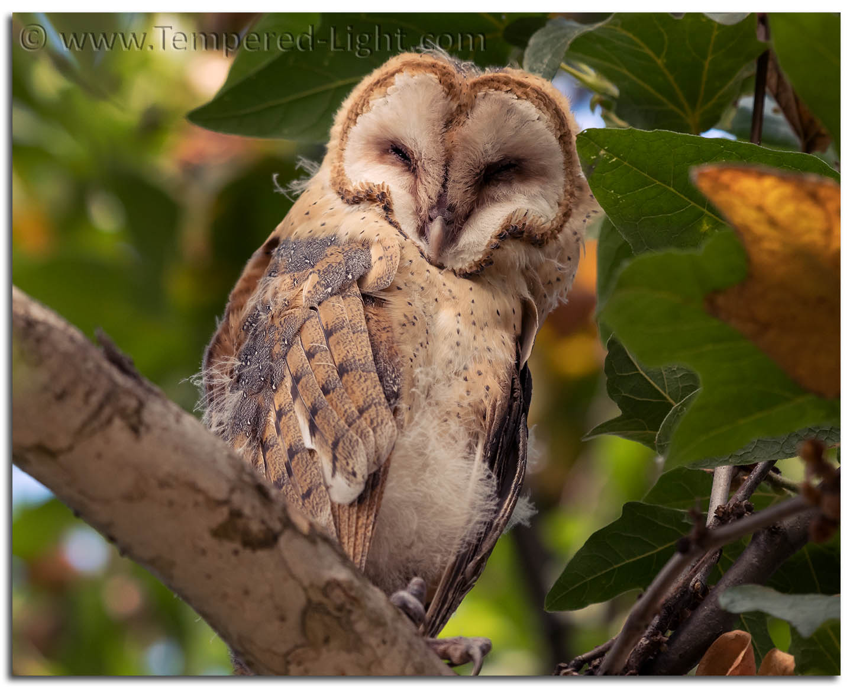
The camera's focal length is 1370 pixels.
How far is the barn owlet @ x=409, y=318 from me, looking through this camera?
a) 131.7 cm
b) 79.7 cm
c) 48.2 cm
b
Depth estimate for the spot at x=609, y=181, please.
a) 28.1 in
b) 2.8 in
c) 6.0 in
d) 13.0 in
a
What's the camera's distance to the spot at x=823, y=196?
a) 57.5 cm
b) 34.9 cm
a
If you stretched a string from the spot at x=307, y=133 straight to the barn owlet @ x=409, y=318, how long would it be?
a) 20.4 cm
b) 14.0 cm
a
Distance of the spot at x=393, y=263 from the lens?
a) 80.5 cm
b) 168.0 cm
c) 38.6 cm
a
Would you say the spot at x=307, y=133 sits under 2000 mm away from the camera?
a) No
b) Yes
b
